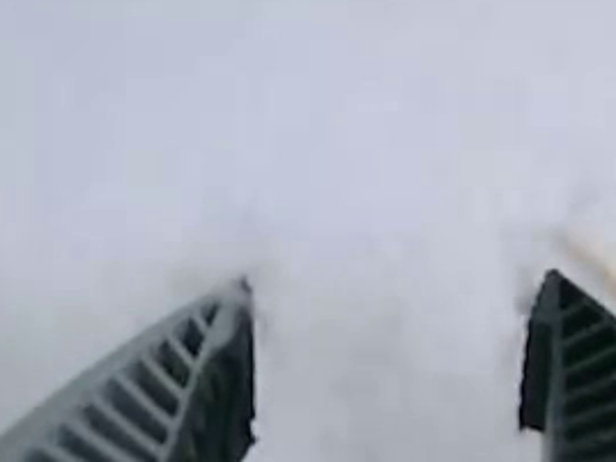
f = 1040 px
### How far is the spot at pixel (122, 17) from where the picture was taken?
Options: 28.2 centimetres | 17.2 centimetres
28.2 centimetres

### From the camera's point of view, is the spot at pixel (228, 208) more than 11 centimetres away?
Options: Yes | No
Yes

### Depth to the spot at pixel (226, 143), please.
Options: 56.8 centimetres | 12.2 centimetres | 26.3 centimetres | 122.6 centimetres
26.3 centimetres

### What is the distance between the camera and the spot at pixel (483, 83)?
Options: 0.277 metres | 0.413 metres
0.277 metres

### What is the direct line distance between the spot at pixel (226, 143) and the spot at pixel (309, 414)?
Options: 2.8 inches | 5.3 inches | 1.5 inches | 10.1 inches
2.8 inches

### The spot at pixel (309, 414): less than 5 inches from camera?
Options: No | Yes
No

